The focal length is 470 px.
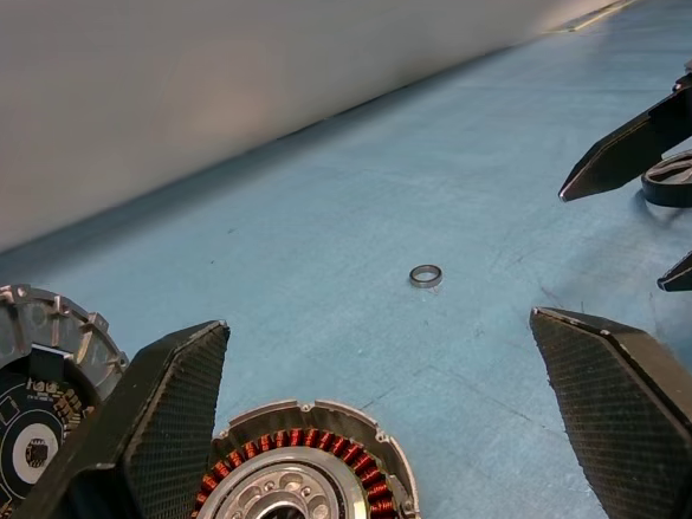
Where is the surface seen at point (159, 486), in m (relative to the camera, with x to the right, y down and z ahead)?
(-0.028, 0.034, 0.067)

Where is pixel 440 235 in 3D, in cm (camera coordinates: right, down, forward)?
(6.8, -1.7, 33.9)

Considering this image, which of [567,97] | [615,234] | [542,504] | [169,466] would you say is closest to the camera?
[169,466]

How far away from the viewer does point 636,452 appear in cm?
7.0

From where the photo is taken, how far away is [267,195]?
46.7cm

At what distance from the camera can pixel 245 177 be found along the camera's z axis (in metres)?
0.519

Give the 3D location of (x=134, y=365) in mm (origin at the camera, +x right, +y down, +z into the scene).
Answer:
(-35, 18, 75)

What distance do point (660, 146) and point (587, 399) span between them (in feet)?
0.686

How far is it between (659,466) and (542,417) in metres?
0.138

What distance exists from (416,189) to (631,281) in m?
0.199

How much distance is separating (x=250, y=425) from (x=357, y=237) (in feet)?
0.669

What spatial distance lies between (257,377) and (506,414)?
128 mm

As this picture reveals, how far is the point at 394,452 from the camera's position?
161 mm

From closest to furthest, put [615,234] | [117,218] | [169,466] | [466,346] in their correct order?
[169,466], [466,346], [615,234], [117,218]

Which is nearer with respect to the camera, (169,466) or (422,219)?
(169,466)

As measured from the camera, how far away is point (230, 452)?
178mm

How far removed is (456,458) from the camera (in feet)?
0.612

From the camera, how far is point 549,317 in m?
0.099

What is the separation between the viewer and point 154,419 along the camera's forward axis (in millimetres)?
66

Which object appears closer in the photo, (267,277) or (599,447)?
(599,447)

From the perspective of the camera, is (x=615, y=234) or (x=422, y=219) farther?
(x=422, y=219)

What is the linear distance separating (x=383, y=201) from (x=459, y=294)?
6.15 inches

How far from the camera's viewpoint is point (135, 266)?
390 millimetres
